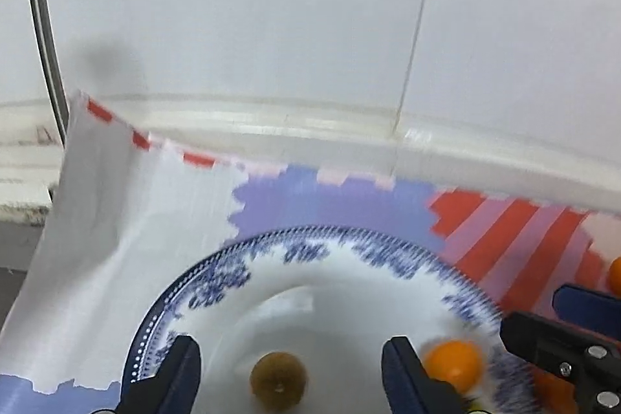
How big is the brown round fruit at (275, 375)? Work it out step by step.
Physical size ≈ 2.7 cm
Edges: (260, 358), (298, 403)
Size in the image = √((298 − 260)² + (403 − 358)²) = 59 px
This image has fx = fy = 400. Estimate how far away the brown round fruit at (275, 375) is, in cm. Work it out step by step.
Distance from the camera = focal length × physical size / size in the image = 400 × 2.7 / 59 = 18.3 cm
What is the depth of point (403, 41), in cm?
25.0
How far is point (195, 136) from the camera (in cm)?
29.9
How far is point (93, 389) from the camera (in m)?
0.192
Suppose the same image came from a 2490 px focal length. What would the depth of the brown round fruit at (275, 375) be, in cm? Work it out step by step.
Distance from the camera = focal length × physical size / size in the image = 2490 × 2.7 / 59 = 113.9 cm
